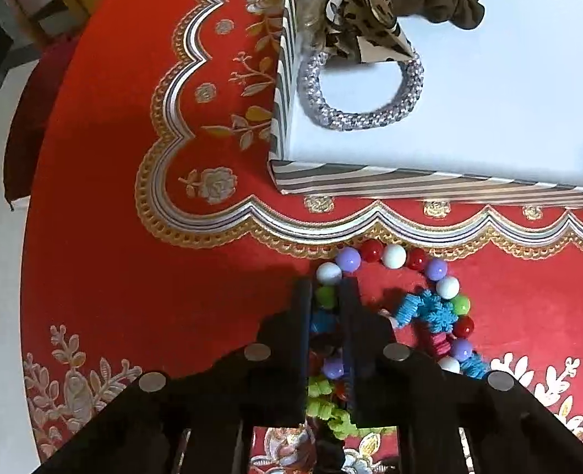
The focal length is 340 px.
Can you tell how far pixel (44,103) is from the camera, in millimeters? It's roughly 536 mm from the lens.
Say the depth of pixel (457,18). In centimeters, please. Roughly 14.2 cm.
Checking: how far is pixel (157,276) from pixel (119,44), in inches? Around 5.5 in, point to point.
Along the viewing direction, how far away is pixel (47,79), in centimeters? Close to 55.0 cm.
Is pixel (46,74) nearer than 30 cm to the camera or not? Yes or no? No.
